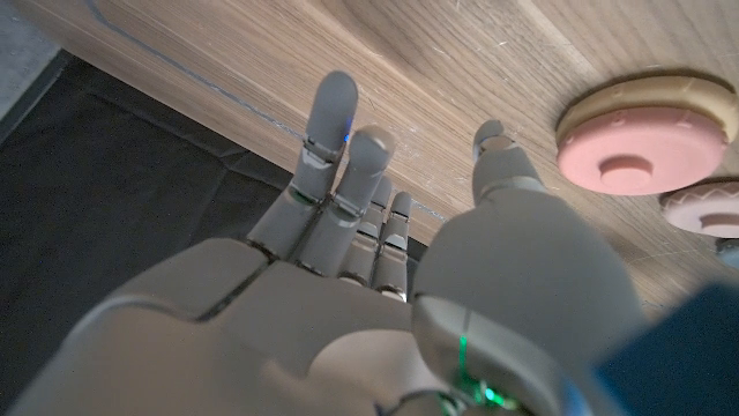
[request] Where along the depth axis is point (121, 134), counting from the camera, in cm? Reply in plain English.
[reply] The depth of point (121, 134) is 57.3 cm.
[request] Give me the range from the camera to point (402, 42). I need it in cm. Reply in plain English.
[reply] Point (402, 42) has a depth from the camera of 20.8 cm.
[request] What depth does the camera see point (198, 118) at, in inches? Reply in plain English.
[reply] Seen from the camera, point (198, 118) lies at a depth of 22.9 in.
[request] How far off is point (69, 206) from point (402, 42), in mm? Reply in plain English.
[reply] In the real scene, point (402, 42) and point (69, 206) are separated by 732 mm, point to point.
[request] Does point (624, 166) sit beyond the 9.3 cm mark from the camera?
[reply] Yes
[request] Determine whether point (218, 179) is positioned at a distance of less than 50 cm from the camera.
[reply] No
